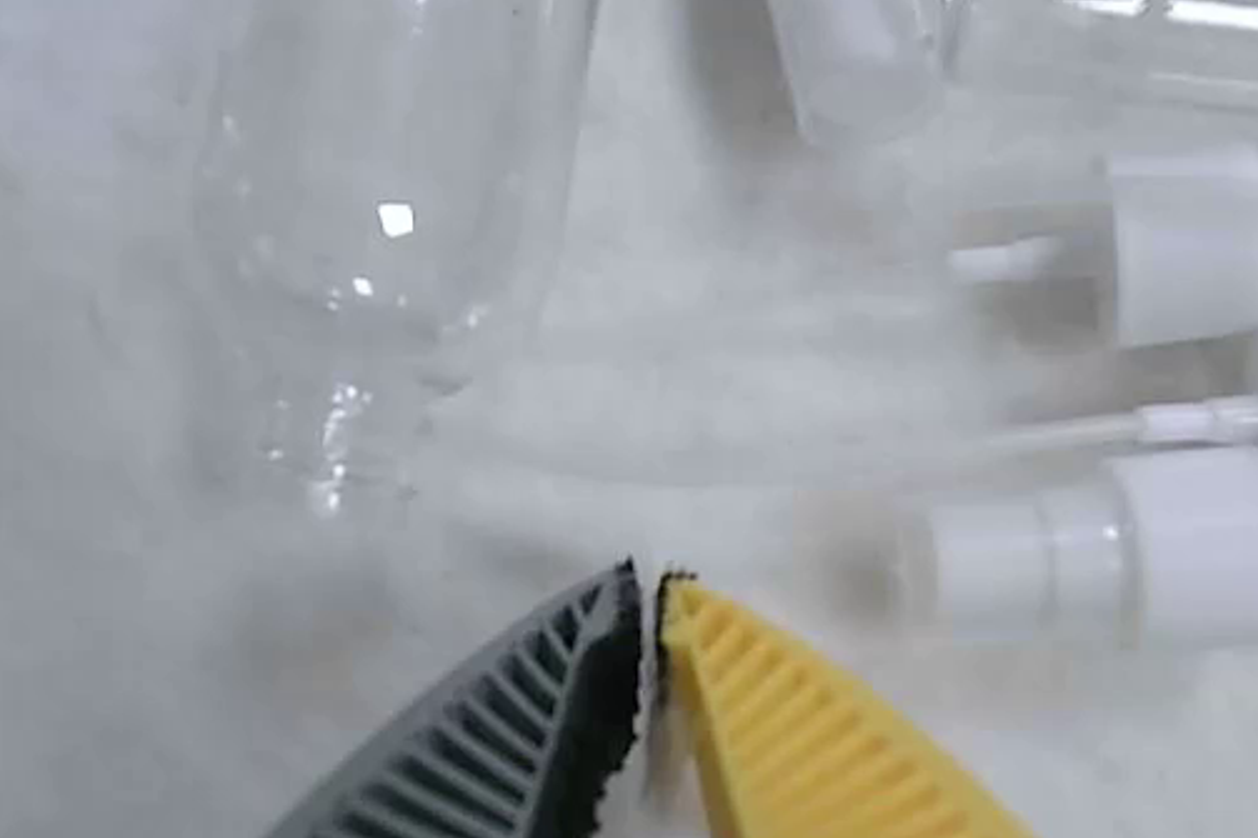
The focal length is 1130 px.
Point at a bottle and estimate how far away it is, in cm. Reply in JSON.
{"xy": [388, 153], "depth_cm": 15.4}
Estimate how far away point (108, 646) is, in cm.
14.6
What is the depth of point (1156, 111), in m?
0.147
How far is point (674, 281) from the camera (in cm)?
14.9
